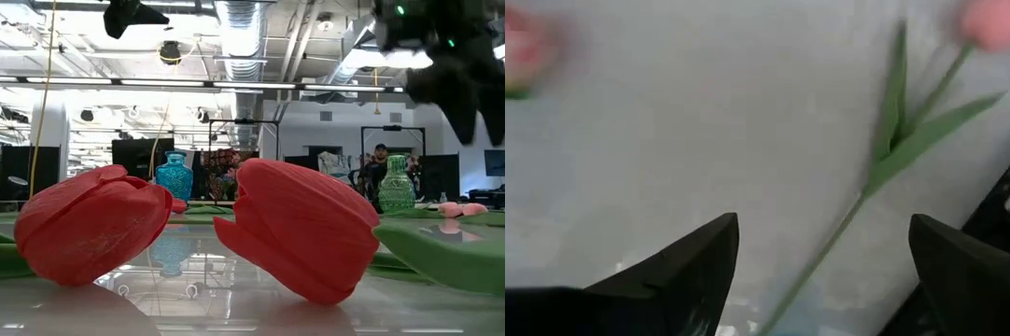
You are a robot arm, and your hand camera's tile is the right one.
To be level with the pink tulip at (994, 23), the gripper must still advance 3.5 in.
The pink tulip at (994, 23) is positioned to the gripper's right.
